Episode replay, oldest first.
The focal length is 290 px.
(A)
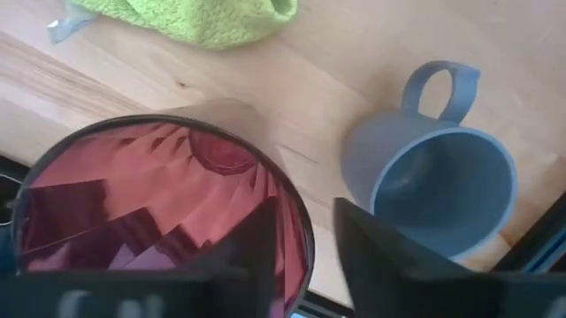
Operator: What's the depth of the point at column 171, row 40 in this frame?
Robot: 0.216 m.
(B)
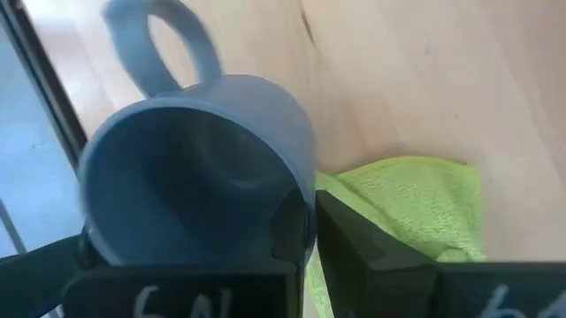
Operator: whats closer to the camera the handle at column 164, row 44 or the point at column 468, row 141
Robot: The point at column 468, row 141.
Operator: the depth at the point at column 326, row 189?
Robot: 0.217 m.
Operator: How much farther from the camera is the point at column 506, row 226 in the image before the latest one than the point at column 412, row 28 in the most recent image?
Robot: 0.091 m.
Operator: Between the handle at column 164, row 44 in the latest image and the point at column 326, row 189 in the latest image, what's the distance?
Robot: 0.189 m.
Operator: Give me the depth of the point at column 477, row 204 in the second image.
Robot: 0.190 m.
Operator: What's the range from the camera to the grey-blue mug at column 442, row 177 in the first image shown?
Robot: 0.220 m.
